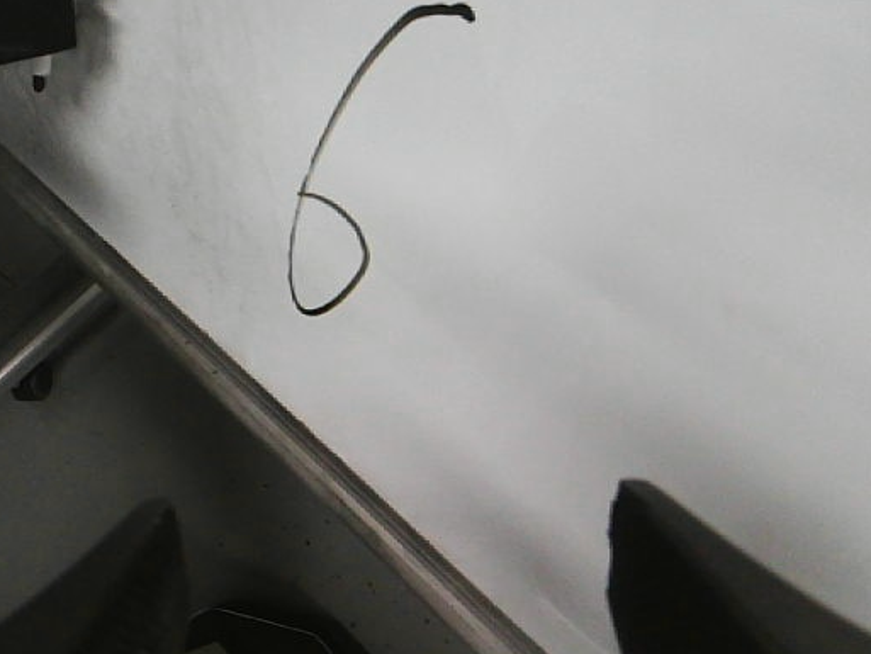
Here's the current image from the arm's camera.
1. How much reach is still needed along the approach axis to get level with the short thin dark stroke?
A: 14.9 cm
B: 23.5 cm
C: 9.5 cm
A
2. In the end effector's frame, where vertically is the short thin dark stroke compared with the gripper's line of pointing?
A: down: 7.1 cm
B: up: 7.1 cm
B
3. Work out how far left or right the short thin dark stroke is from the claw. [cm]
Right: 0.8 cm.
